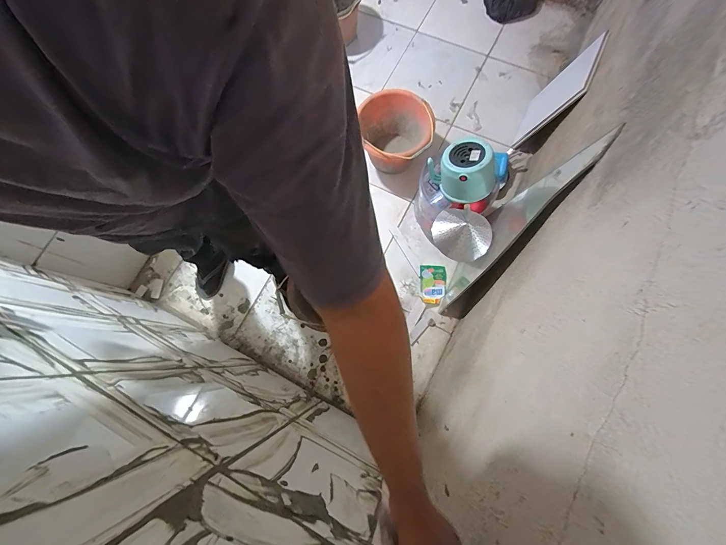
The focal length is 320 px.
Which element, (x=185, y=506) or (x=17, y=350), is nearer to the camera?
(x=185, y=506)

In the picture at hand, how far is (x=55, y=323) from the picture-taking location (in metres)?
0.589

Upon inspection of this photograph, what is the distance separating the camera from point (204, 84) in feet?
0.474

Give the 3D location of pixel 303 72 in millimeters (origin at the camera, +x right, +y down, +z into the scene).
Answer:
(-29, -98, 157)

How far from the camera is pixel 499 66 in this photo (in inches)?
56.12

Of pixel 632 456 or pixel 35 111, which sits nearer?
pixel 35 111

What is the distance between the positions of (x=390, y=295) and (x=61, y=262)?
48.61 inches

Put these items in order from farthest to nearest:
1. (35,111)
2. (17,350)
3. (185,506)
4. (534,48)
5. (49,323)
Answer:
1. (534,48)
2. (49,323)
3. (17,350)
4. (185,506)
5. (35,111)

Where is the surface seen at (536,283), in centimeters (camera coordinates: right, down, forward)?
(36.5, 2.4, 67.5)

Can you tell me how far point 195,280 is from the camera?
1.264m

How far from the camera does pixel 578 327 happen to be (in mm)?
453

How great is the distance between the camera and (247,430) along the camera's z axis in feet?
1.868

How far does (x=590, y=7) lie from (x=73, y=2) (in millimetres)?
1753

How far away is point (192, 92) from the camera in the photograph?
147mm

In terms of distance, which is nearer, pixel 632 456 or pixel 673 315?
pixel 632 456

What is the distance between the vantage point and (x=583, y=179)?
690 millimetres

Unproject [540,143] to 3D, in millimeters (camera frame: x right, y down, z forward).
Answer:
(674, -488, 1221)

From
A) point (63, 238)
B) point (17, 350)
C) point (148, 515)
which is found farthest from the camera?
point (63, 238)

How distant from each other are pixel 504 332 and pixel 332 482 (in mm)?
455

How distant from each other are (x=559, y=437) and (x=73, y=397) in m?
0.597

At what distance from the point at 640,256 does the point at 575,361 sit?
0.504 feet

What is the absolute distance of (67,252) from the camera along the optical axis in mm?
1031

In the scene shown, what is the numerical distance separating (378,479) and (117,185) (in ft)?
2.225
